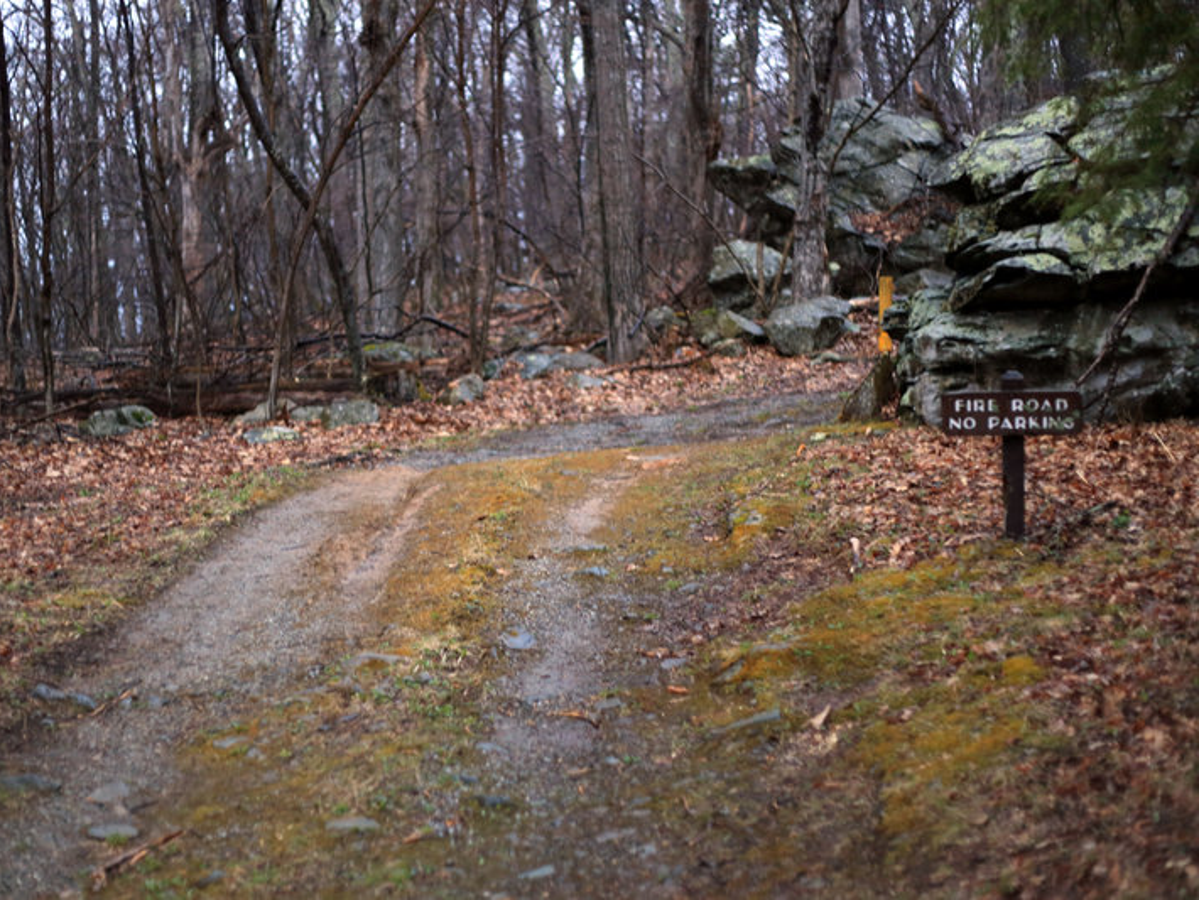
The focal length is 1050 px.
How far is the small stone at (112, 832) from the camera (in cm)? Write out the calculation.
Opposite edges: (87, 832), (138, 832)
True size ~ 23.1 cm
Apparent size = 138 - 87 = 51 px
Depth = focal length * true size / apparent size = 1050 * 23.1 / 51 = 475.6 cm
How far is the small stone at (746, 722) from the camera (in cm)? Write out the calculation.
Opposite edges: (710, 732), (781, 713)
True size ~ 37.0 cm
Apparent size = sqrt((781 - 710)**2 + (732 - 713)**2) = 73 px
Depth = focal length * true size / apparent size = 1050 * 37.0 / 73 = 532.2 cm
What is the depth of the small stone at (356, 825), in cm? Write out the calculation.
Opposite edges: (325, 826), (379, 824)
True size ~ 23.3 cm
Apparent size = sqrt((379 - 325)**2 + (826 - 824)**2) = 54 px
Depth = focal length * true size / apparent size = 1050 * 23.3 / 54 = 453.1 cm
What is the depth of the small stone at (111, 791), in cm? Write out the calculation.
Opposite edges: (87, 800), (130, 788)
True size ~ 21.2 cm
Apparent size = sqrt((130 - 87)**2 + (800 - 788)**2) = 45 px
Depth = focal length * true size / apparent size = 1050 * 21.2 / 45 = 494.7 cm
